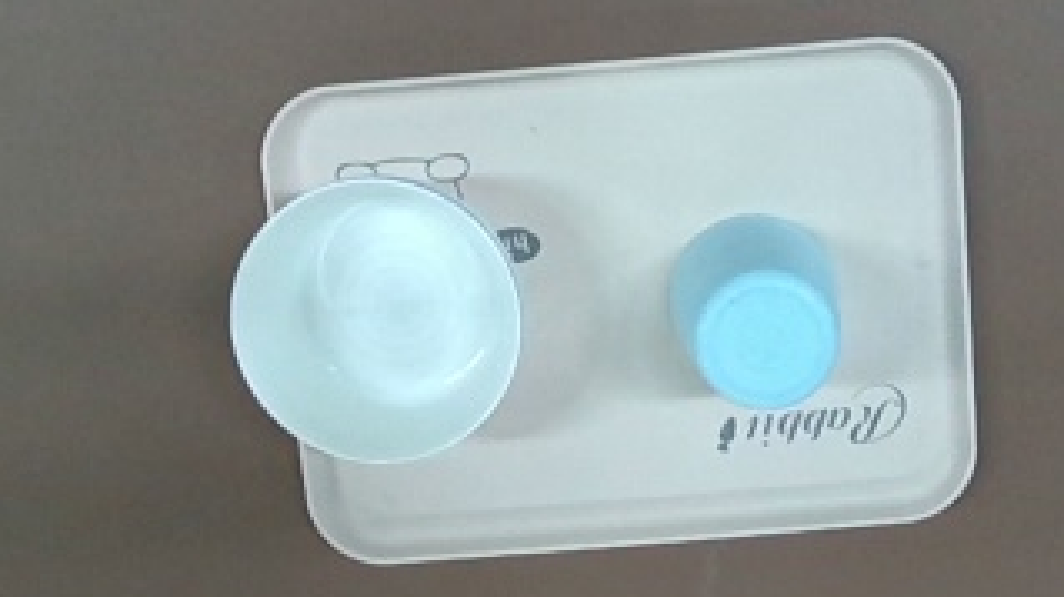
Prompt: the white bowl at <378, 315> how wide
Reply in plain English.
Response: That'd be about 11.7 centimetres.

